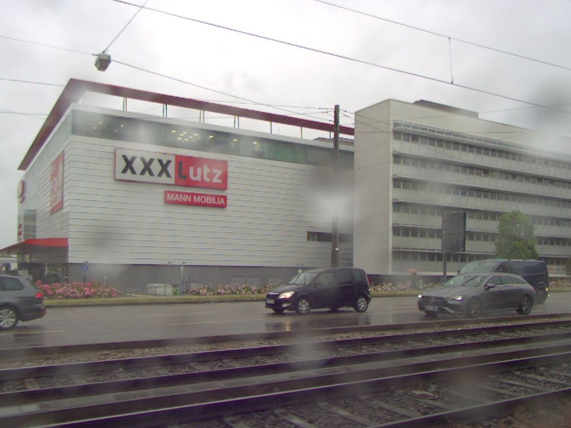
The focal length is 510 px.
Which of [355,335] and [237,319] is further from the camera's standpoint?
[237,319]

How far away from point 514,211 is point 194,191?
44539 mm

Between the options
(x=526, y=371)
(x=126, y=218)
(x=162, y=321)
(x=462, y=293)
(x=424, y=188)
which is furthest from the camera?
(x=424, y=188)

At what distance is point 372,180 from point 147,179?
1330 inches

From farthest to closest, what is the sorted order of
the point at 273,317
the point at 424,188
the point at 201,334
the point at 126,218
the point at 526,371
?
1. the point at 424,188
2. the point at 126,218
3. the point at 273,317
4. the point at 201,334
5. the point at 526,371

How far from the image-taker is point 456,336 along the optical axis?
497 inches

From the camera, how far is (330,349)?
10369 millimetres

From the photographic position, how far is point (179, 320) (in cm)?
1447

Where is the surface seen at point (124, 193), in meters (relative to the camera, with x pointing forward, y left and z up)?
(71.70, 23.23, 2.97)

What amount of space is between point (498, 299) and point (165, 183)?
63.1 meters

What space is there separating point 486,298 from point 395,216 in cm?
6091

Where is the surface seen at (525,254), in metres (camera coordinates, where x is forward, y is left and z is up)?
(49.40, -21.57, -3.70)

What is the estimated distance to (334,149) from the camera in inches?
1322

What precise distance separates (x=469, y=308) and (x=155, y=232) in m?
61.9

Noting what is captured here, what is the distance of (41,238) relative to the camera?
64679 mm

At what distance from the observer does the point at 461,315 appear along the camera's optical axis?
15211mm

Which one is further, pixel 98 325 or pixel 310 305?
pixel 310 305

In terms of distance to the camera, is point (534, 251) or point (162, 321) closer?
point (162, 321)

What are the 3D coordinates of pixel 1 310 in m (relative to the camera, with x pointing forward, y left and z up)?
(12.14, 7.25, -2.36)

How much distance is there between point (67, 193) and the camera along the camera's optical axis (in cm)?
6709

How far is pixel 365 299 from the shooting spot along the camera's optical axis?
62.9 feet

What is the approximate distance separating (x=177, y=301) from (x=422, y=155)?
63836 mm

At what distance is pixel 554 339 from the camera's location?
1098cm
